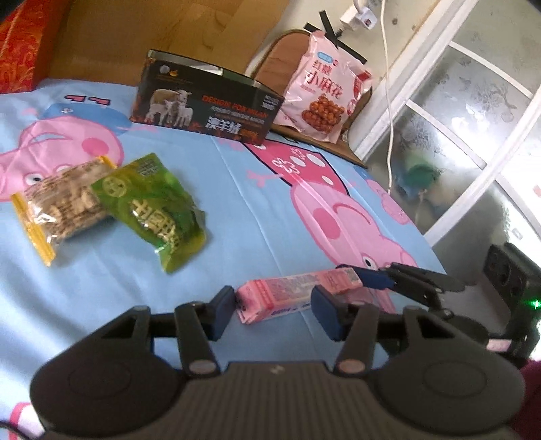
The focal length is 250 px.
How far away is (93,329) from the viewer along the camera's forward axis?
0.100 m

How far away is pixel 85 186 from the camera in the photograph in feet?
0.429

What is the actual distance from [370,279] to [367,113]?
64.8cm

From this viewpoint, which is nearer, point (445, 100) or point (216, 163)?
point (216, 163)

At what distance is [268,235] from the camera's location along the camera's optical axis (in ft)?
0.744

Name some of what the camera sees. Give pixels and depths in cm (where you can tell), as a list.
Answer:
- frosted window [473, 118]
- cartoon bedsheet [243, 210]: 23.3 cm
- long pink snack box [287, 291]: 15.4 cm
- green packet [159, 210]: 15.7 cm

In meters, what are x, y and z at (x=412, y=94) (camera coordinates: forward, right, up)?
(0.597, 0.412, 0.415)

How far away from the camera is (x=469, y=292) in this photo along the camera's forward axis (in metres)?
0.183

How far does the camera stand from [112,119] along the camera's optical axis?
0.755 ft

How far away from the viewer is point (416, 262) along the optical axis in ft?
1.209

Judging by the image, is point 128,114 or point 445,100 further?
point 445,100

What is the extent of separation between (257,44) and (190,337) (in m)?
0.541

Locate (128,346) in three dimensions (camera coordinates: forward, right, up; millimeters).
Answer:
(61, -45, -35)

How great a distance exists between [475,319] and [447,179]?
54.5 cm

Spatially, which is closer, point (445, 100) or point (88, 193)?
point (88, 193)

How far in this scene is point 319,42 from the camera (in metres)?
0.396

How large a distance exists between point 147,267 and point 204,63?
1.149ft

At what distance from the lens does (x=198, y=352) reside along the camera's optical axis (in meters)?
0.065
